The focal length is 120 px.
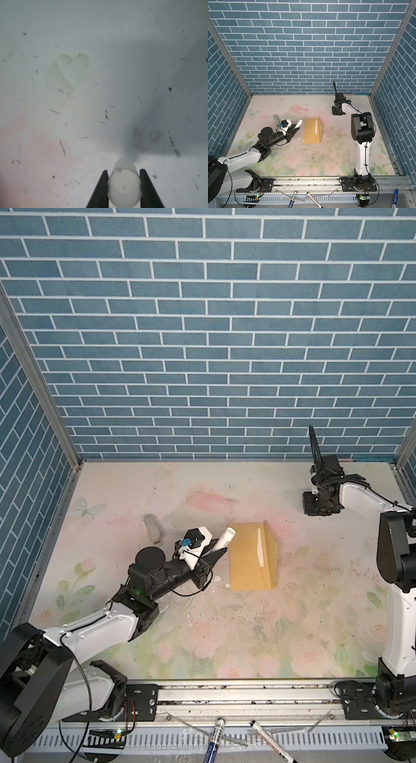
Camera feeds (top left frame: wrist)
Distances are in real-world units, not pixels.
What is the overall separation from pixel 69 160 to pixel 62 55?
0.341 ft

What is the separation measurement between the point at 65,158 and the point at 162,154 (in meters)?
0.102

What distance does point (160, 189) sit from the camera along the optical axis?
0.110 m

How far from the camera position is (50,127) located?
13.5 cm

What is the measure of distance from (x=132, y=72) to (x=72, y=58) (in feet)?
0.210

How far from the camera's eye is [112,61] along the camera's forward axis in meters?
0.122

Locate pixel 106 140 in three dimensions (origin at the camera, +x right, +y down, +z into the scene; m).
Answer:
(0.004, 0.036, 0.122)

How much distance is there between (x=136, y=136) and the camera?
0.380 ft

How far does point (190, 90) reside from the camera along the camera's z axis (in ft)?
0.346

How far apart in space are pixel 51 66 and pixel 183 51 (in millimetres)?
136

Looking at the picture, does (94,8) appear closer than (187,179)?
No

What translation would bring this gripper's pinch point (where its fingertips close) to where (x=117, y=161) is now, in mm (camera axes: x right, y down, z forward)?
(0, 0, 24)

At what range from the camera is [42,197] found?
136 millimetres

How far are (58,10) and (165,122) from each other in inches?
6.11

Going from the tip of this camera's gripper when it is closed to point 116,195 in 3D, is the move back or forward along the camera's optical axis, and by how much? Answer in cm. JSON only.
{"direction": "back", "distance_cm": 1.7}

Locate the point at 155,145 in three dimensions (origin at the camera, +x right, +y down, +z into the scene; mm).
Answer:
(53, 40, 112)

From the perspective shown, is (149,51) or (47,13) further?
(47,13)

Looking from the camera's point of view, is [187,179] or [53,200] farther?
[53,200]

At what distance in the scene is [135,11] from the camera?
119 mm

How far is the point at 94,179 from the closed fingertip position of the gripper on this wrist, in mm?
46

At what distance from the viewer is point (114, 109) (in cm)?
12.1

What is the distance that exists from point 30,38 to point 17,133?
0.316 ft

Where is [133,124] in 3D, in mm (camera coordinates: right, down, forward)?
(31, 20, 117)

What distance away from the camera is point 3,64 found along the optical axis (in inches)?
5.79

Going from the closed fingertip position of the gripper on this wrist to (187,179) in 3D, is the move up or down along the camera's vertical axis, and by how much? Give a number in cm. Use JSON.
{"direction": "down", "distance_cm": 1.8}
